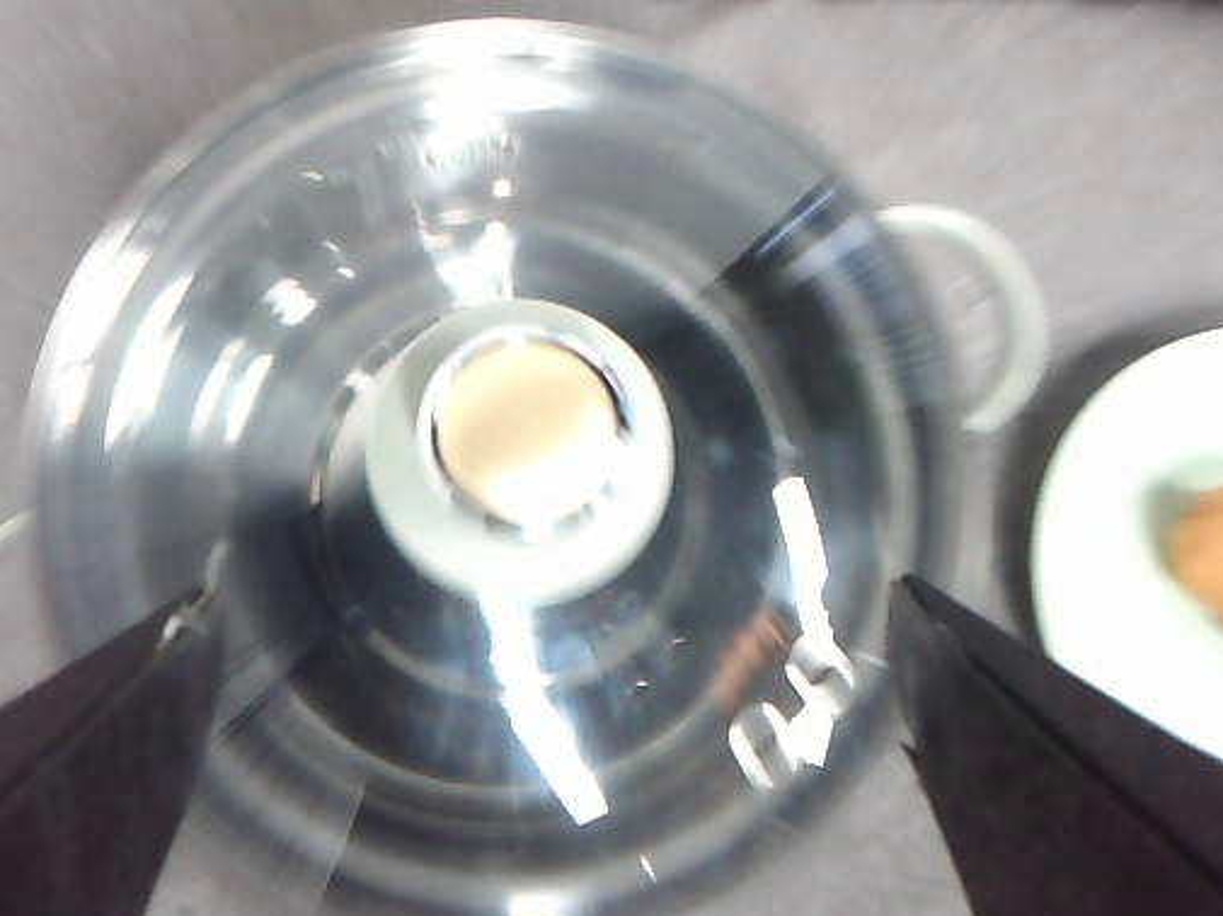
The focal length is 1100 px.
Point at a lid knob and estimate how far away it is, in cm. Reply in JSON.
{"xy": [519, 425], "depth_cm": 23.4}
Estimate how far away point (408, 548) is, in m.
0.26
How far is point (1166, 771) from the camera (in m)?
0.08
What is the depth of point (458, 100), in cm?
31.1
